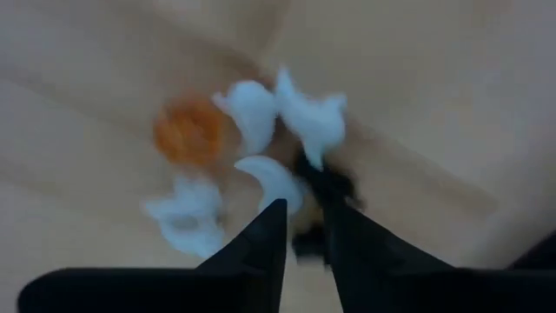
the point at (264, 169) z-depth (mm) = 101
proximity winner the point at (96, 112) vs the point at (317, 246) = point at (96, 112)
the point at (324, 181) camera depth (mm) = 103
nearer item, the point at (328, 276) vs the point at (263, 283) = point at (263, 283)
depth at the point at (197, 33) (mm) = 85
